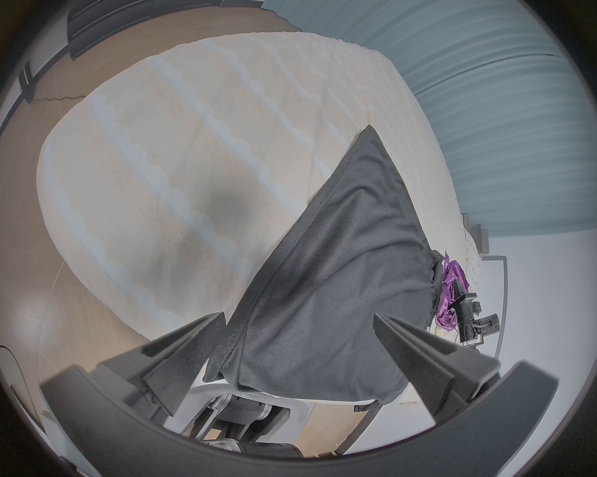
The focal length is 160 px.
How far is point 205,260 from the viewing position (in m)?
0.12

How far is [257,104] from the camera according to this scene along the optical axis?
15.1 cm

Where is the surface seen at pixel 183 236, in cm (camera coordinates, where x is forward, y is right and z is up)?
(11.3, -9.1, 0.2)

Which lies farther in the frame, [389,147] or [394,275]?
[389,147]

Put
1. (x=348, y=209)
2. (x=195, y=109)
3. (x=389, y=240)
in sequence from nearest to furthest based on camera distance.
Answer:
1. (x=195, y=109)
2. (x=348, y=209)
3. (x=389, y=240)

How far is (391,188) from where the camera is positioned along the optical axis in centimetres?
25.9

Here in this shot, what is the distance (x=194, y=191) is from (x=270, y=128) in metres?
0.11

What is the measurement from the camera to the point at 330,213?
18.4 centimetres

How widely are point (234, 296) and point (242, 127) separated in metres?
0.17

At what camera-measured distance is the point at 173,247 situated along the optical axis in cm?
10.8

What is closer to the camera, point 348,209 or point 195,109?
point 195,109

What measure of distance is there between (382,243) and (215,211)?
0.23 metres

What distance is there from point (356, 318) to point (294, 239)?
14.2 cm

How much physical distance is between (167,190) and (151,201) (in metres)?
0.02

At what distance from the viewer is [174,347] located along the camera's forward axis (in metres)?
0.05

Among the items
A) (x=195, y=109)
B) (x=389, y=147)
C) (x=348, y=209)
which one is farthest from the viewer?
(x=389, y=147)

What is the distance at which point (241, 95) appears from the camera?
140mm

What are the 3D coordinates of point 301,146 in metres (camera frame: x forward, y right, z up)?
(0.180, 0.005, 0.112)

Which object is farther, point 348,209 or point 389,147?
point 389,147

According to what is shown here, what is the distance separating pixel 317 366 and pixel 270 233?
17.1 cm

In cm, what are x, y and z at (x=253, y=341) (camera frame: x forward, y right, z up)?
(13.3, -4.1, -9.6)

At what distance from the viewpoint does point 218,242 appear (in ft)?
0.42

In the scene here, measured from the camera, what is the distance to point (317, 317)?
0.17 metres
